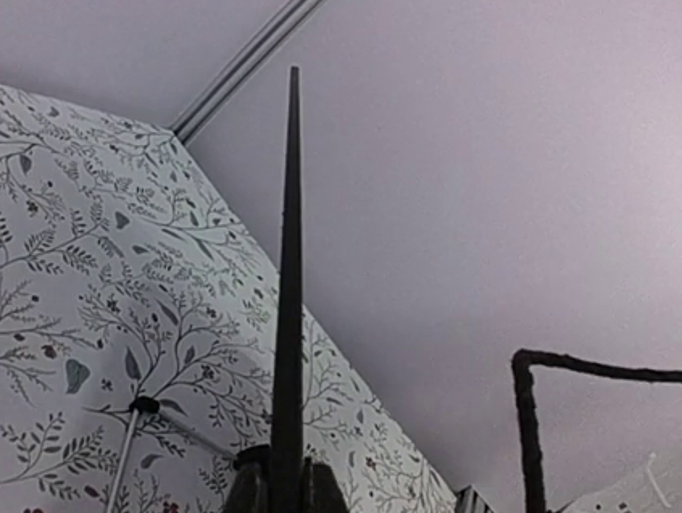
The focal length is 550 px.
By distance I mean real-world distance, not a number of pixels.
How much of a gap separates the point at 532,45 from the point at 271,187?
0.45 meters

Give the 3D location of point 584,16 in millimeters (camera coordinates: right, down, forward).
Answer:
(361, -335, 693)

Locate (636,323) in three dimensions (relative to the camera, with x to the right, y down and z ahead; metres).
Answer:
(0.411, 0.099, 0.692)

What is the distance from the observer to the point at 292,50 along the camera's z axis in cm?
82.6

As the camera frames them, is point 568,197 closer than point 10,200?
No

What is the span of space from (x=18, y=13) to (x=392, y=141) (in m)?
0.53

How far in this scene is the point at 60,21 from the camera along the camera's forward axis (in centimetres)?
51.2

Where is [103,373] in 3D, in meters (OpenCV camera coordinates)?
(-0.172, 0.089, 0.373)

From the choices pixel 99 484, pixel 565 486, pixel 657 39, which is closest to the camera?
pixel 99 484

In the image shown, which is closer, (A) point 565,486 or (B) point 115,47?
(B) point 115,47

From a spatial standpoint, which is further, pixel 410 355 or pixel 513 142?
pixel 410 355

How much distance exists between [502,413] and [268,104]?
589 millimetres

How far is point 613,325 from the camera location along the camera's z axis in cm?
70.2

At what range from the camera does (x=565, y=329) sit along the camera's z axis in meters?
0.72

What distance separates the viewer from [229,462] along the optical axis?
418 millimetres

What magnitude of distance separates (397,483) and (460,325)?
248 millimetres

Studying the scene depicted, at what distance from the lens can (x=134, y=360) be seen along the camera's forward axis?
411 mm

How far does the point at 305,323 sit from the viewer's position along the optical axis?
73.4cm

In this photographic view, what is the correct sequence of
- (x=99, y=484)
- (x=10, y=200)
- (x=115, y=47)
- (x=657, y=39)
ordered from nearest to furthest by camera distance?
(x=99, y=484) < (x=10, y=200) < (x=115, y=47) < (x=657, y=39)

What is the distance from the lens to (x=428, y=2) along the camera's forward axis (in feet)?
2.50

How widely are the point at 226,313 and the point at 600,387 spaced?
0.53 meters

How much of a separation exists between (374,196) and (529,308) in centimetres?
27.5

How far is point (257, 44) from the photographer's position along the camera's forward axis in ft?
2.69
